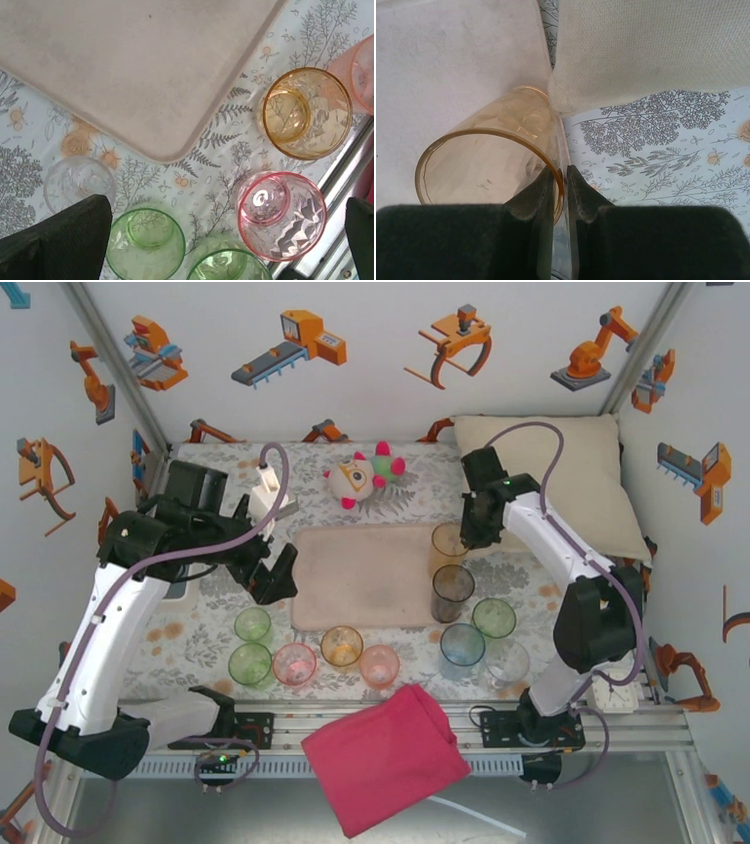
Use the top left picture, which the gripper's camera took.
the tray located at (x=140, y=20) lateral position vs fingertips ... 3.6 in left.
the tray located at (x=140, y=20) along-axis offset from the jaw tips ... 11.2 in.
